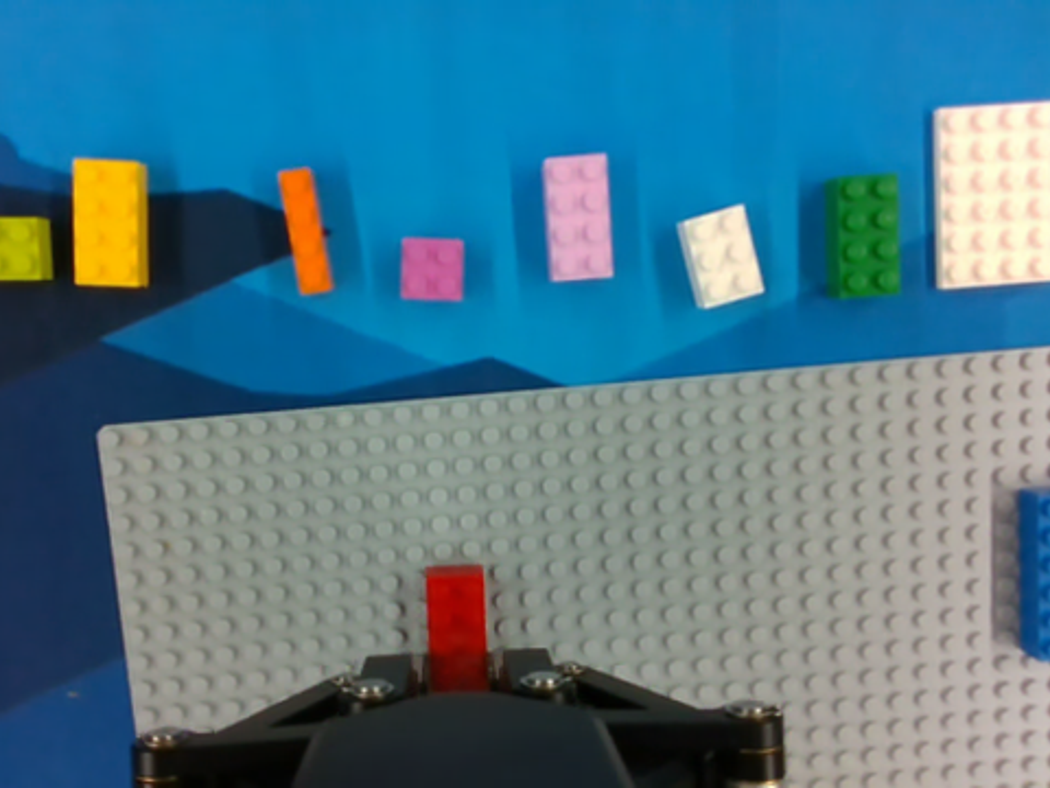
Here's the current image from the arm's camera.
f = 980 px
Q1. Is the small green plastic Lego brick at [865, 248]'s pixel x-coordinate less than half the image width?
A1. no

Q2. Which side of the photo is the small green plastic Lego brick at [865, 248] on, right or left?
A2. right

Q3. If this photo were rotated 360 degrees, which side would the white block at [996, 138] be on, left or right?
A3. right

